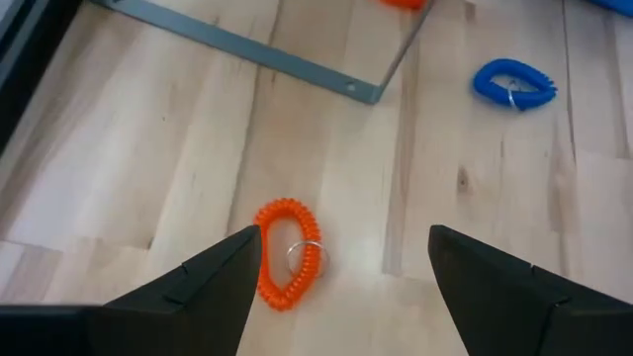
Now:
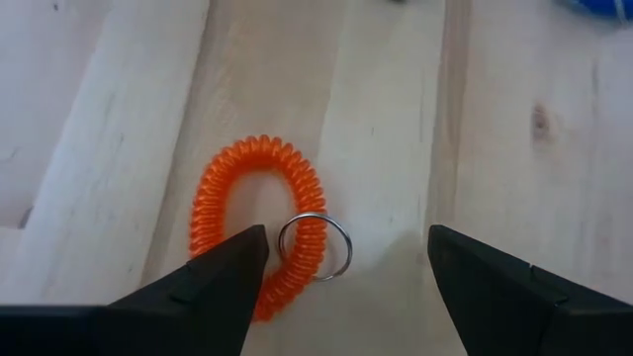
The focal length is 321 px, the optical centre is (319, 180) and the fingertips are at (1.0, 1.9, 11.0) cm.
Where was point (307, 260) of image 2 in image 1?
[308, 272]
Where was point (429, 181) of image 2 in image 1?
[387, 223]
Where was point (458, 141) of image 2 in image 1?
[407, 194]
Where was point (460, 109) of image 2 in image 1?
[408, 175]
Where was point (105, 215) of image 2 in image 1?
[192, 243]
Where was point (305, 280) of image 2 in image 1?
[307, 284]
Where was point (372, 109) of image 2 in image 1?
[351, 178]
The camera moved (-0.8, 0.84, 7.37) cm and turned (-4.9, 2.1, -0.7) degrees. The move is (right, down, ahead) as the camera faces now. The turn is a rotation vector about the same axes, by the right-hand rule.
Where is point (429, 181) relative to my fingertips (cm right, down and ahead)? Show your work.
Match in image 1: (387, 223)
Lens distortion: small
Corrected for the turn = (387, 223) rotated by (4.9, -2.1, 0.7) degrees = (374, 196)
Parallax in x = 374 − 429 = -55 px
Pixels from centre = 374 − 319 = 55 px
Depth = (focal length × move right − pixels from centre × move ahead) ÷ parallax = (321 × (-0.8) − 55 × 7.37) ÷ (-55) = (-256.8 − 405.35) ÷ (-55) = -662.15 ÷ (-55) = 12.0 cm
Right of the camera = (x − centre x) × depth ÷ focal length = (429 − 319) × 12.0 ÷ 321 = 4.1 cm
Down from the camera = (y − centre y) × depth ÷ focal length = (181 − 180) × 12.0 ÷ 321 = 0.0 cm
From the fingertips = (right, down, depth) − fingertips = (4.1, 0.0, 12.0) − (1.0, 1.9, 11.0) = (3.1, -1.9, 1.0) cm
If I closed now, would that point be between the fingertips? no
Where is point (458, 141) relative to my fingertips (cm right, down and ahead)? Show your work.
Match in image 1: (407, 194)
Lens distortion: small
Corrected for the turn = (407, 194) rotated by (4.9, -2.1, 0.7) degrees = (394, 168)
Parallax in x = 394 − 458 = -64 px
Pixels from centre = 394 − 319 = 75 px
Depth = (focal length × move right − pixels from centre × move ahead) ÷ parallax = (321 × (-0.8) − 75 × 7.37) ÷ (-64) = (-256.8 − 552.75) ÷ (-64) = -809.55 ÷ (-64) = 12.6 cm
Right of the camera = (x − centre x) × depth ÷ focal length = (458 − 319) × 12.6 ÷ 321 = 5.5 cm
Down from the camera = (y − centre y) × depth ÷ focal length = (141 − 180) × 12.6 ÷ 321 = -1.5 cm
From the fingertips = (right, down, depth) − fingertips = (5.5, -1.5, 12.6) − (1.0, 1.9, 11.0) = (4.5, -3.4, 1.6) cm
If I closed now, would that point be between the fingertips? no
